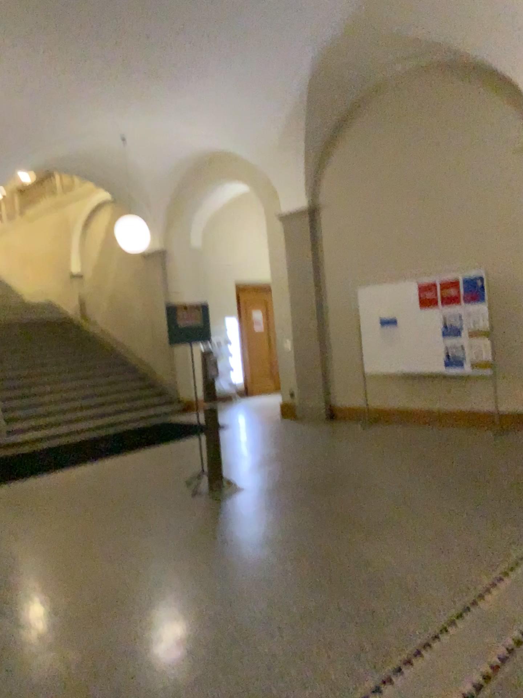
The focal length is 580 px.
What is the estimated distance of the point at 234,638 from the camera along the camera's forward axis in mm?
2762

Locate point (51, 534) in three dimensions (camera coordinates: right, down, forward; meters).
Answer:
(-1.59, 1.47, 4.43)

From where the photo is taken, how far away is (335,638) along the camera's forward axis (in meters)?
2.69

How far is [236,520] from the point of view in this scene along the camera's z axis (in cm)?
443

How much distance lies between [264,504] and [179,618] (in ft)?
6.04

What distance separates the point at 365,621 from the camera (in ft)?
9.25

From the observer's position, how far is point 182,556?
150 inches

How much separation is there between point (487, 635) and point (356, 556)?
1.05m

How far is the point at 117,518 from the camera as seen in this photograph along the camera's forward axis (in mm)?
4723

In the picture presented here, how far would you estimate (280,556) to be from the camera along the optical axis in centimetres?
369

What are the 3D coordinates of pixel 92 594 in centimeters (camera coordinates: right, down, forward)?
(-97, 146, 335)

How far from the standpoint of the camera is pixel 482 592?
3.04 meters

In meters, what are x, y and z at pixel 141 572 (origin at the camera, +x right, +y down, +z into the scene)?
(-0.74, 1.43, 3.61)

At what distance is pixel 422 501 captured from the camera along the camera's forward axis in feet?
14.7
